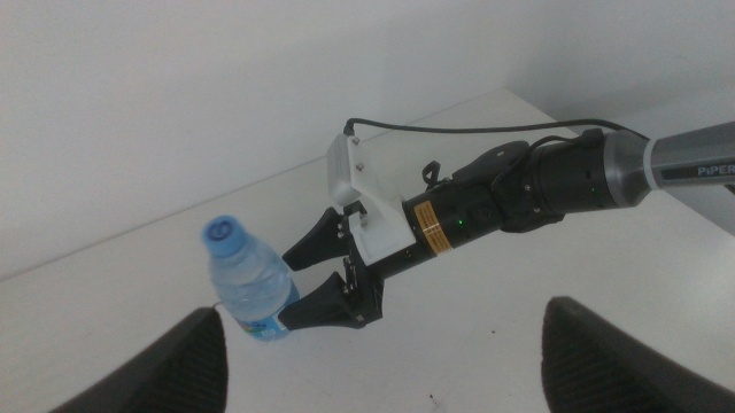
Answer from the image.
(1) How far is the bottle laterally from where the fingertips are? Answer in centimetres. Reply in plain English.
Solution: Should be 10.3 cm to the left.
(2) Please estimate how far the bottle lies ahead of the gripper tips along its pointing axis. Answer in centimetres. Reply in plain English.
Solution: Still 30.8 cm.
